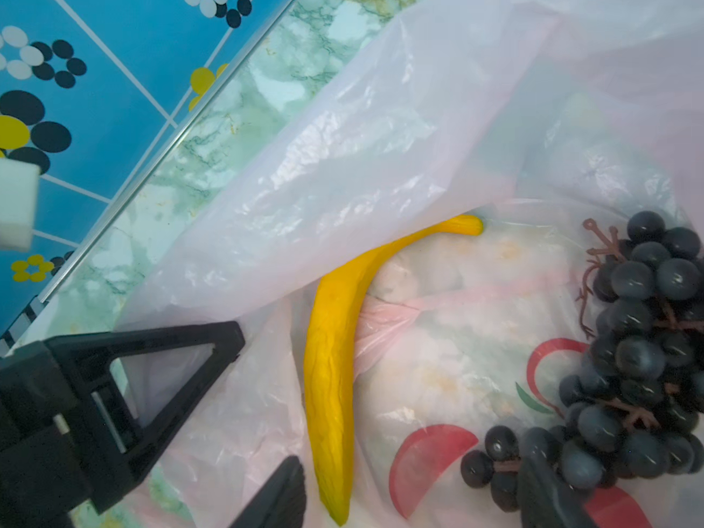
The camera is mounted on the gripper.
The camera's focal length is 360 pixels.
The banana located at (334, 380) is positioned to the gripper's left.
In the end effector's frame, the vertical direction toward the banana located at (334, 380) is down.
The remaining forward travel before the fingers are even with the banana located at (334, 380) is 10cm.
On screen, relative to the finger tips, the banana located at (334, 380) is higher.
